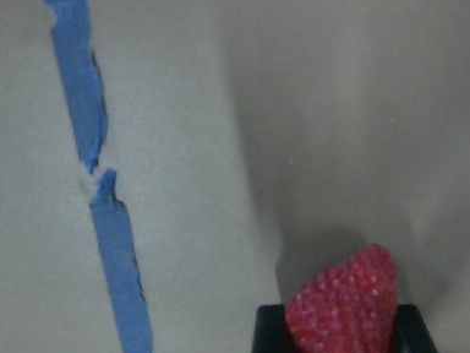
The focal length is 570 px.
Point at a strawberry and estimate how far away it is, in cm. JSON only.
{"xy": [342, 325], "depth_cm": 13.8}
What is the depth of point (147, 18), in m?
0.131
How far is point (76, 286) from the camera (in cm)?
15.9
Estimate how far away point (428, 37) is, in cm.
13.3
